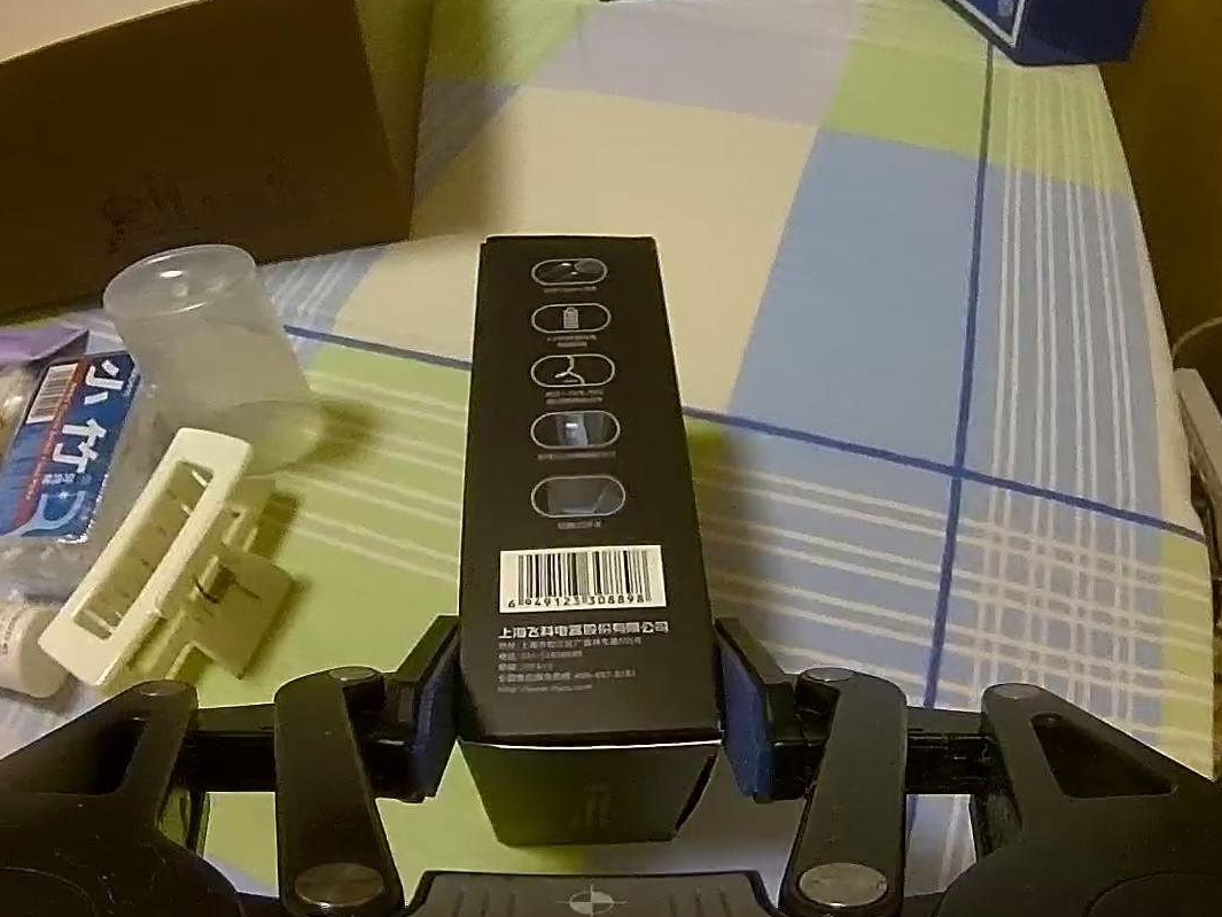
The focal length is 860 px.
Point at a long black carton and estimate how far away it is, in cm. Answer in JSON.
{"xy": [576, 442], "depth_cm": 14.8}
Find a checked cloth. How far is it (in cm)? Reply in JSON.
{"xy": [823, 235], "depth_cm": 31.5}
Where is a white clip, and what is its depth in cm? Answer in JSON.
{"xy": [152, 557], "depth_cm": 21.9}
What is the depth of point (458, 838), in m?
0.190
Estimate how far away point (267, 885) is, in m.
0.184
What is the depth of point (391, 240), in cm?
32.7
